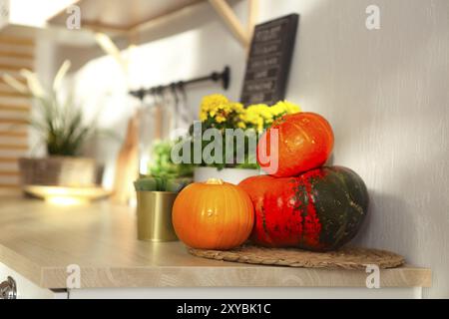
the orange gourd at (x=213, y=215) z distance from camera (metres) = 1.94
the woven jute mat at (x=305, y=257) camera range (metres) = 1.92
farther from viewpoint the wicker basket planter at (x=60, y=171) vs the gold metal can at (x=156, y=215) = wicker basket planter
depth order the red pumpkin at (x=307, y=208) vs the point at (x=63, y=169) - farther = point at (x=63, y=169)
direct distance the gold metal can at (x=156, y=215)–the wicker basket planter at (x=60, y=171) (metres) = 1.34
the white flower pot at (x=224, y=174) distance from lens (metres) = 2.23
